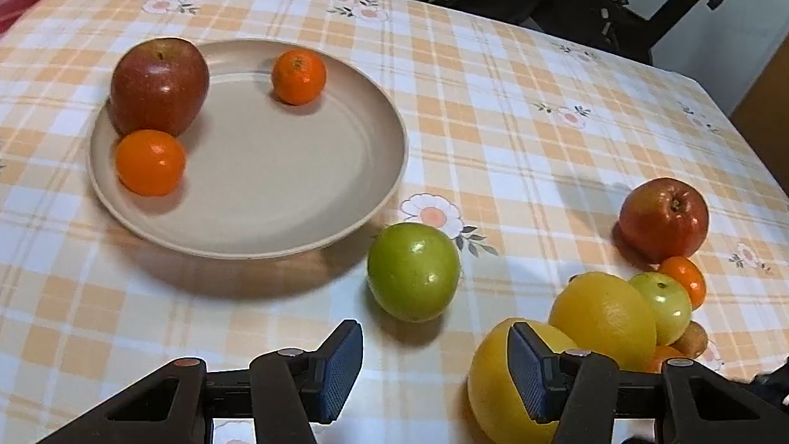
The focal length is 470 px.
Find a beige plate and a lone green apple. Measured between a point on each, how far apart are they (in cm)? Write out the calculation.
Beige plate: at (343, 183), depth ≈ 28.2 cm
Lone green apple: at (413, 270), depth ≈ 21.3 cm
Difference in the image plane ≈ 6.4 cm
Depth difference = 28.2 − 21.3 = 6.9 cm
Total distance = √(difference in the image plane² + depth difference²) = √(6.4² + 6.9²) = 9.4 cm
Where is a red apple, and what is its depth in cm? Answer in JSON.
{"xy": [160, 85], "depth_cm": 22.3}
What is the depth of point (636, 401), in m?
0.093
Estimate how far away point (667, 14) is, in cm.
106.2
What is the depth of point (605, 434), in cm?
6.9
